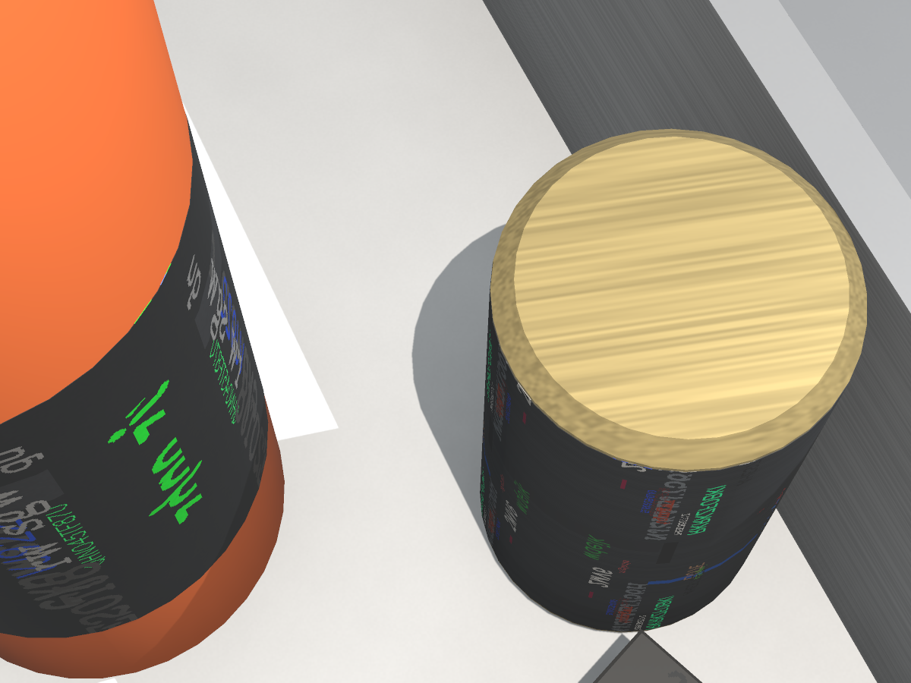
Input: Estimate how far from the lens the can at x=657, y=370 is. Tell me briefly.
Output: It's 0.281 meters away.
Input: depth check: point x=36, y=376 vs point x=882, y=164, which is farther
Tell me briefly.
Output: The farther one is point x=882, y=164.
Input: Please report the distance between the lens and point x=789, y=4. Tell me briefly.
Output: Point x=789, y=4 sits about 0.453 meters away.
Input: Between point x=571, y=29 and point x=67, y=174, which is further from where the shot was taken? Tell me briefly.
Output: The more distant is point x=571, y=29.
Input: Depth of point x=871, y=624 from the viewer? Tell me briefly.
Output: 0.369 meters from the camera.
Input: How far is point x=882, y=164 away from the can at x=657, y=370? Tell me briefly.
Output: The distance is about 0.059 meters.
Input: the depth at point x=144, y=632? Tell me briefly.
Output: Somewhere near 0.357 meters.
